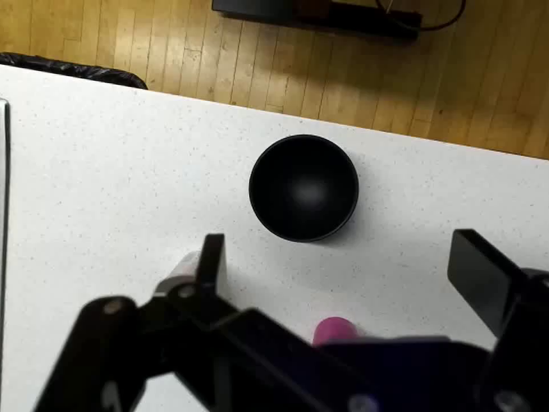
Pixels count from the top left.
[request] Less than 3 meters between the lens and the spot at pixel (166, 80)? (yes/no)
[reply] yes
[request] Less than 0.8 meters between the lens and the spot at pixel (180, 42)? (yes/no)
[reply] no
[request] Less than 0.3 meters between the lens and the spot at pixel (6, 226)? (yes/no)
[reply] no
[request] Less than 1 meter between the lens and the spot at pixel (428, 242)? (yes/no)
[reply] yes
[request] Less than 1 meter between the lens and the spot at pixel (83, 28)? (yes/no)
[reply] no
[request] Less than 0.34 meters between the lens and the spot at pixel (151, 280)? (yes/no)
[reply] no
